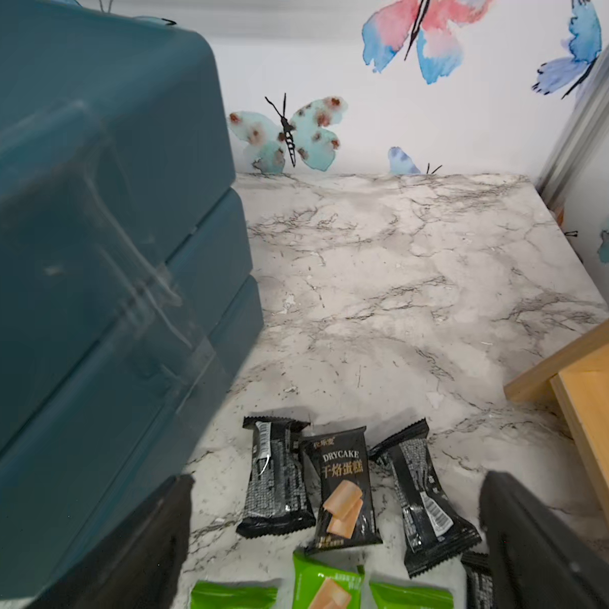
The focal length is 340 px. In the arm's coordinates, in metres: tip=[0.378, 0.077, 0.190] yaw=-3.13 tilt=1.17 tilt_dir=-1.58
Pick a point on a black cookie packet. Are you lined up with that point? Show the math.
Black cookie packet: pixel (335, 451)
Where the gripper would land, going straight down: (319, 563)
Offset right in the picture ~ 0.011 m
Offset up in the picture ~ 0.062 m
Picture right, in the arm's axes = (cos(yaw), sin(yaw)) = (cos(-3.13), sin(-3.13)) = (-1.000, -0.012)
Picture up, in the arm's axes = (-sin(yaw), cos(yaw)) = (0.012, -1.000)
Move = offset right * picture right + offset up * picture up = 0.011 * (-1.000, -0.012) + 0.062 * (0.012, -1.000) = (-0.010, -0.062) m
New position = tip + move = (0.378, 0.077) + (-0.010, -0.062) = (0.368, 0.015) m
Distance to move = sqrt((-0.010)**2 + (-0.062)**2) = 0.063 m
Lined up (within 0.02 m)? 0.063 >= 0.02, so no
